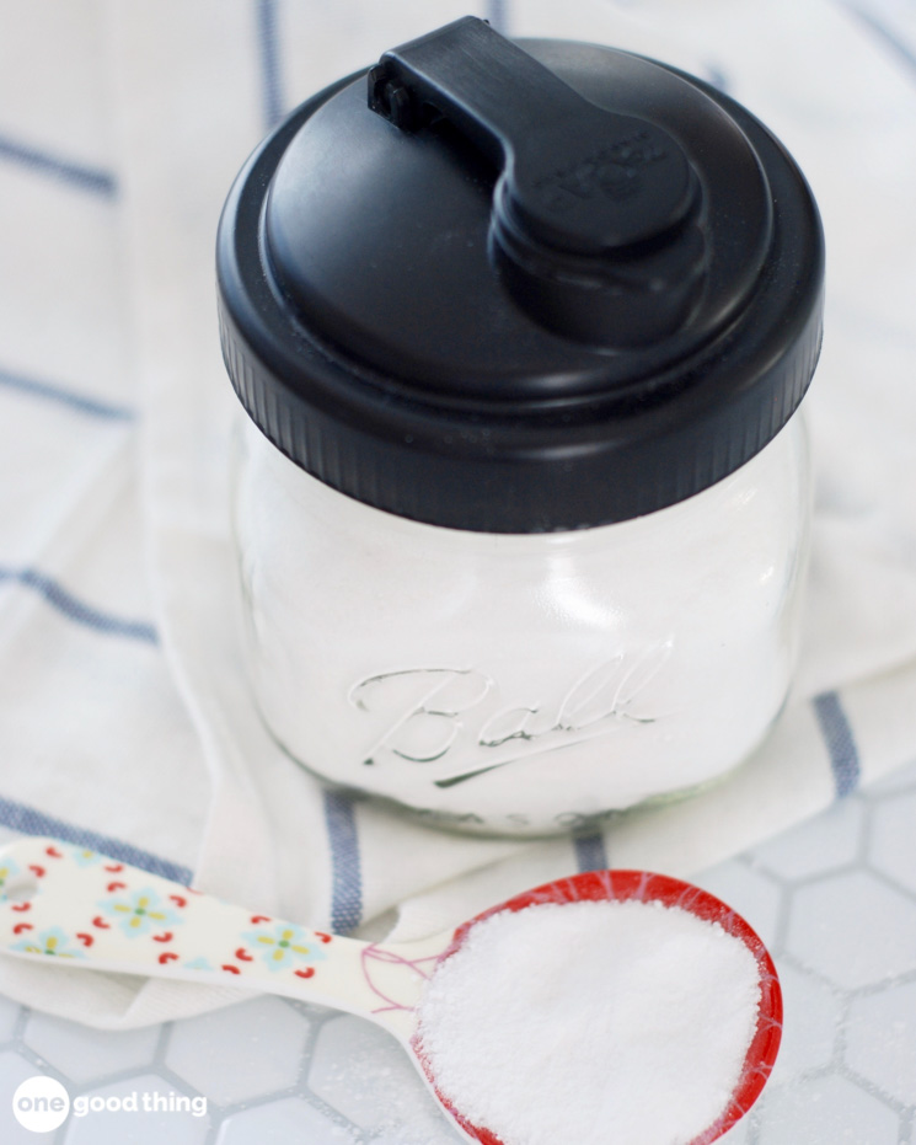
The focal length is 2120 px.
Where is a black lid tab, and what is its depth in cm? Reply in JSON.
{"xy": [561, 186], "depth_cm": 32.0}
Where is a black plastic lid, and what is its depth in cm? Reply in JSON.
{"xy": [518, 283], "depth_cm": 32.2}
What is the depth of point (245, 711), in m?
0.43
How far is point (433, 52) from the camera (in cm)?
34.1
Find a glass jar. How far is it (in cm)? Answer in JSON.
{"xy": [526, 448], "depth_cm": 31.7}
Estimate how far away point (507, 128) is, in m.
0.33
